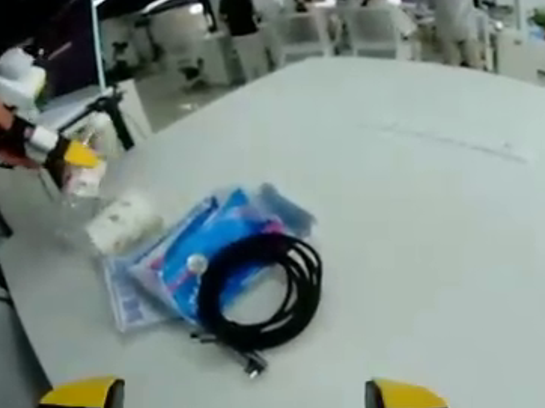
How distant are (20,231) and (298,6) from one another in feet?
9.24

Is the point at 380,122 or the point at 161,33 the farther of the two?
the point at 161,33

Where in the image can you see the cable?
[259, 285]

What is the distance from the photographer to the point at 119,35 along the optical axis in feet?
13.20

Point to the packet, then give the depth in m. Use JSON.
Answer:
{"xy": [176, 255], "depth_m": 0.280}

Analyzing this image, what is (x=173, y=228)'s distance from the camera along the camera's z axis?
1.090ft

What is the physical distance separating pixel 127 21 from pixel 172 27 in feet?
2.42

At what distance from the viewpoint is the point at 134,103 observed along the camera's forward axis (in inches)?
72.29

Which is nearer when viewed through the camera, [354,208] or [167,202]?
[354,208]

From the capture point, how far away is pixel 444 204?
1.072 ft

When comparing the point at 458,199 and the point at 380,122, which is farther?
the point at 380,122

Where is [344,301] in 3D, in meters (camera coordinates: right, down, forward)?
(0.060, 0.079, 0.250)

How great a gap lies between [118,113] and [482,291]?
812 millimetres

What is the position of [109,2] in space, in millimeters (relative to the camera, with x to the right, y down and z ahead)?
(-2390, -3226, 3744)

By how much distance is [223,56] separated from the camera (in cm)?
381.2

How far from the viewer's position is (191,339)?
241 millimetres

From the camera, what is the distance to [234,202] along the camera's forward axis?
0.32 metres

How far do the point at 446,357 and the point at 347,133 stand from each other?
0.39 m

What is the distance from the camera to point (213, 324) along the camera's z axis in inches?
8.86
